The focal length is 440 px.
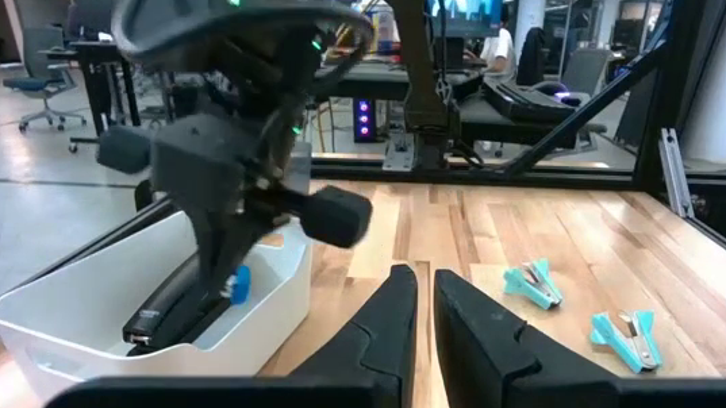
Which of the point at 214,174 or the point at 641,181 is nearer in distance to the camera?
the point at 214,174

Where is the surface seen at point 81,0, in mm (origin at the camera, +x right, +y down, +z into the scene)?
(-1691, -1226, 2720)

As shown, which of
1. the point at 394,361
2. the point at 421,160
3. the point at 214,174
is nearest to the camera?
the point at 394,361

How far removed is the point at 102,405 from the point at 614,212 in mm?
693

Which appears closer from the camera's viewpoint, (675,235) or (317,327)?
(317,327)

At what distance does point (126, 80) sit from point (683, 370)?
3488 millimetres

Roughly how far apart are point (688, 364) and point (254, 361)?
34.5cm

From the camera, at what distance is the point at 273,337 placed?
0.338 meters

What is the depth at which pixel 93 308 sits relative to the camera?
1.090ft

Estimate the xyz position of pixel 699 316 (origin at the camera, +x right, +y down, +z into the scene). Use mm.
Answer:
(320, 107, 395)

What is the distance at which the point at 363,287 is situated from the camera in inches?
17.77

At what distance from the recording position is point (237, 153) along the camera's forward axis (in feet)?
0.811

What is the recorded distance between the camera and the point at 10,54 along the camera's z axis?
4298mm

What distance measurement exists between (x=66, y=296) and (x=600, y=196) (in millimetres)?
682

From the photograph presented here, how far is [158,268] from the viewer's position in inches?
15.23

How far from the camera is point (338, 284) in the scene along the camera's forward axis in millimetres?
456

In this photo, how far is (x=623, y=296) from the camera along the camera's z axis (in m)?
0.430

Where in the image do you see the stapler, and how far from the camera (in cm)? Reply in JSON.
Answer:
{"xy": [165, 307], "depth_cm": 34.8}
